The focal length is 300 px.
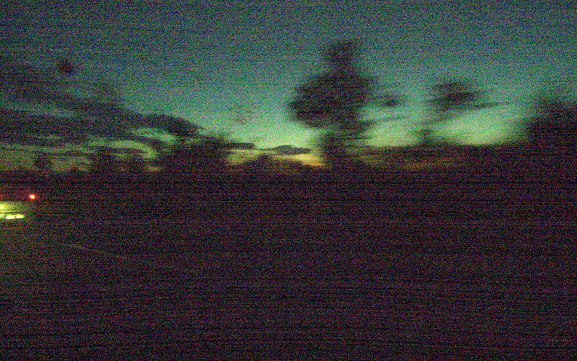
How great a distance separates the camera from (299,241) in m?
8.46

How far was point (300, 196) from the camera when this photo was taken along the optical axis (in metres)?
18.7

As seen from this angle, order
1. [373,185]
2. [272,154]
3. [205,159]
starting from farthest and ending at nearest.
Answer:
[205,159] → [272,154] → [373,185]

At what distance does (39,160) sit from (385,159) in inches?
1859

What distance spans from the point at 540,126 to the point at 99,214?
22.4 meters

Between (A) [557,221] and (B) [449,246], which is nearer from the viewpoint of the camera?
(B) [449,246]

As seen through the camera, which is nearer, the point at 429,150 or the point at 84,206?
the point at 429,150

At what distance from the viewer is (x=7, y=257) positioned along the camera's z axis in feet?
21.7

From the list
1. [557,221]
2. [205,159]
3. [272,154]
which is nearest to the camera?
[557,221]

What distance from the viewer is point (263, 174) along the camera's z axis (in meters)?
20.2

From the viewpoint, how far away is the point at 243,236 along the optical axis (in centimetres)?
932

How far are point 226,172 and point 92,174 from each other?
64.2ft

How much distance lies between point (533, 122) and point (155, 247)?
1597cm

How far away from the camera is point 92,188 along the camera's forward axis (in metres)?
32.6

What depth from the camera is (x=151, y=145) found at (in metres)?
26.5

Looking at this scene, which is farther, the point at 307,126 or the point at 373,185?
the point at 307,126

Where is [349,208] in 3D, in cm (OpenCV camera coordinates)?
(312, 111, 1506)

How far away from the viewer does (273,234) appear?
985 centimetres

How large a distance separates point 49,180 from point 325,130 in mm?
39362

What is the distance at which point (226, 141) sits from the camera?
22.8m

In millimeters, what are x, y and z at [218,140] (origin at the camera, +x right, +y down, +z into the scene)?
(-5334, -3354, 22538)

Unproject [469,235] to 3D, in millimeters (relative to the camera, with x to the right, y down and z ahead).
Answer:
(5766, 1512, 9428)

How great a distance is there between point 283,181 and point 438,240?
1204 cm
